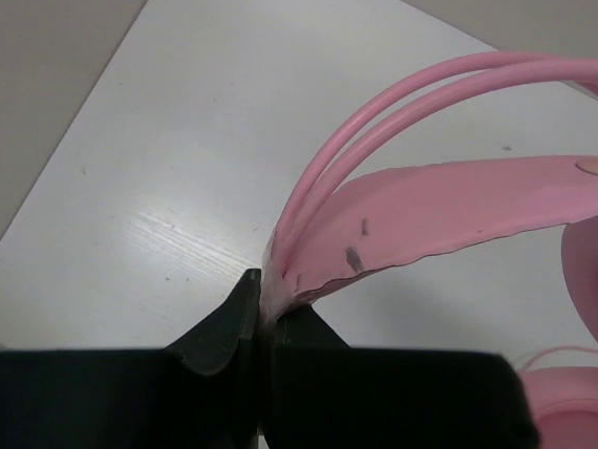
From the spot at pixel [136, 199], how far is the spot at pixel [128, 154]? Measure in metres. 0.064 m.
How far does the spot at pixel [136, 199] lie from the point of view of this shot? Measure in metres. 0.548 m.
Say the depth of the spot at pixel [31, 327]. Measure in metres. 0.506 m.
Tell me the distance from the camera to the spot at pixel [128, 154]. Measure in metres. 0.557 m.
